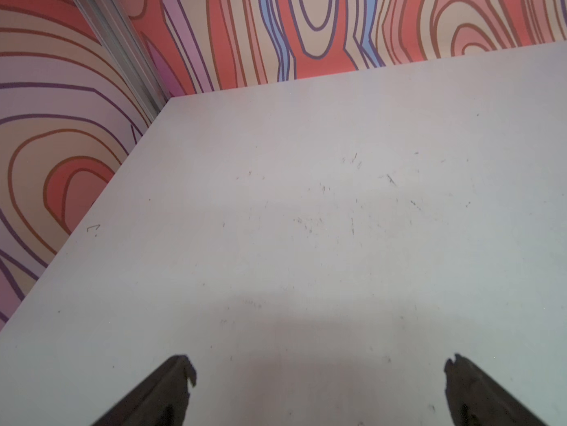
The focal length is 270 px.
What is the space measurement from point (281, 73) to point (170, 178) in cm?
23.6

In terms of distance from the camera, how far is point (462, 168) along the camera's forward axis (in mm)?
217

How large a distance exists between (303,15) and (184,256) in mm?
333

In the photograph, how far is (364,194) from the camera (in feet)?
0.745

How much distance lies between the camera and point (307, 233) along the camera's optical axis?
0.217 m

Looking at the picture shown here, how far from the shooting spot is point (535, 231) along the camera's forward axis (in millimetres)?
167

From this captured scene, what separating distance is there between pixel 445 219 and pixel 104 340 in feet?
0.843

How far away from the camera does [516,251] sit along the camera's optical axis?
0.162m

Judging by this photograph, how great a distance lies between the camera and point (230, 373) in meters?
0.167

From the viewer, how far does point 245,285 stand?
20.3 centimetres

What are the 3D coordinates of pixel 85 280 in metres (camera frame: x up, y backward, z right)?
(-0.053, -0.246, -0.161)

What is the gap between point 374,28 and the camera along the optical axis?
366mm

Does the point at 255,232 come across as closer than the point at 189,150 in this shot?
Yes

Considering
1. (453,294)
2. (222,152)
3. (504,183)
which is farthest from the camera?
(222,152)

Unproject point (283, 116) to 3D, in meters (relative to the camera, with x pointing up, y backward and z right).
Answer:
(0.110, -0.338, 0.002)

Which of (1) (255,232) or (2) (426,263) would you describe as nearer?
(2) (426,263)

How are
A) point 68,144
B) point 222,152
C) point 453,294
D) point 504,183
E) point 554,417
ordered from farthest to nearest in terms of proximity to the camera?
1. point 68,144
2. point 222,152
3. point 504,183
4. point 453,294
5. point 554,417

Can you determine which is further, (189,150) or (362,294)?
(189,150)

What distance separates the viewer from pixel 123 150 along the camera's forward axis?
1.360ft

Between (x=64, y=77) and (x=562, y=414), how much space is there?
51.0 centimetres

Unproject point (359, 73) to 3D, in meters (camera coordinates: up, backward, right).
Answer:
(0.175, -0.361, 0.104)

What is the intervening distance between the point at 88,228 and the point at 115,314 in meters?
0.114

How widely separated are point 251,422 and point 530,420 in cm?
13.2
